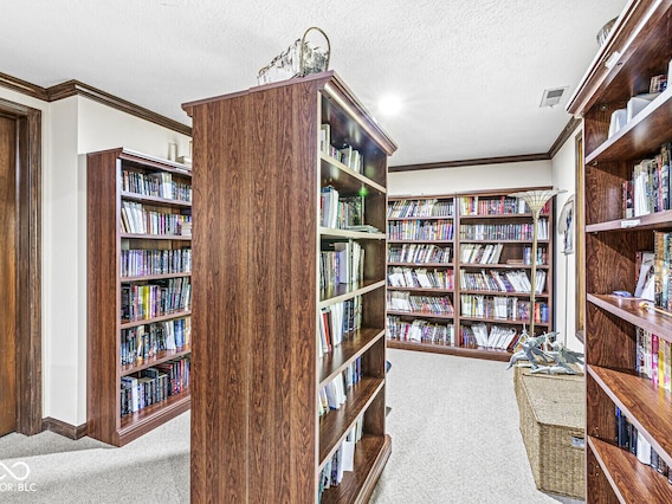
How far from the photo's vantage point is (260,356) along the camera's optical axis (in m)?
1.40

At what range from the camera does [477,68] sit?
7.18 ft

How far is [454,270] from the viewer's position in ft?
14.5

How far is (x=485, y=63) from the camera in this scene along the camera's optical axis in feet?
6.99

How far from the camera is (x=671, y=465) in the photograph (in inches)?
33.0

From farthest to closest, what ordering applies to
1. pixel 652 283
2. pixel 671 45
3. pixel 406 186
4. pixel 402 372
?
pixel 406 186 > pixel 402 372 > pixel 652 283 > pixel 671 45

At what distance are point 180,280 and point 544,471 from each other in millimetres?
2739

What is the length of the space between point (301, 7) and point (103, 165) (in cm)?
168

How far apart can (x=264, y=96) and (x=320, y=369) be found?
1059 millimetres

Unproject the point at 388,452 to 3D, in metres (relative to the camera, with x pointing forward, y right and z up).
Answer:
(2.24, 0.32, -1.21)

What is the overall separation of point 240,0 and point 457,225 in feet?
11.2

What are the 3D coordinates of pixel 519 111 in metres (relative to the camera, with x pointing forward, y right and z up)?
(2.89, 1.45, 1.10)

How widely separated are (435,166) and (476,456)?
3445 mm

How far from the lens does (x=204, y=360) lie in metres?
1.50

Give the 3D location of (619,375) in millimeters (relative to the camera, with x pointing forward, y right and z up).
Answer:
(1290, 1001, -437)

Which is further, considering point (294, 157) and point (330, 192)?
point (330, 192)

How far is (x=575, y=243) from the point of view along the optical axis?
3.08m

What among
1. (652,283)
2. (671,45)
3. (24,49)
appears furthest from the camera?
(24,49)

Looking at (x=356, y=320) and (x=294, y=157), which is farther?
(x=356, y=320)

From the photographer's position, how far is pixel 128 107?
9.25 feet

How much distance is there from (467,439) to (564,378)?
2.46 feet

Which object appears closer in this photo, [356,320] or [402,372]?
[356,320]

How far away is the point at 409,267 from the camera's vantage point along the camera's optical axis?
4.83 metres
